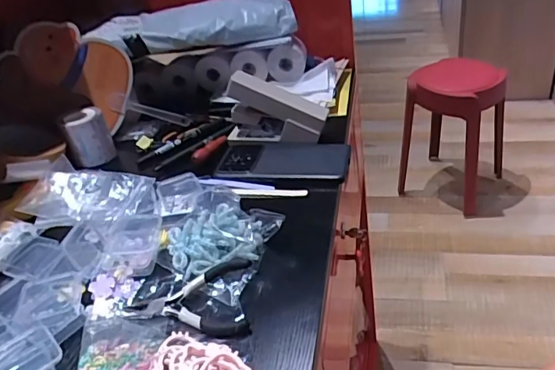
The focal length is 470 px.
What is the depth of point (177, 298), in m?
0.396
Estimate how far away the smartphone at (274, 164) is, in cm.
57.9
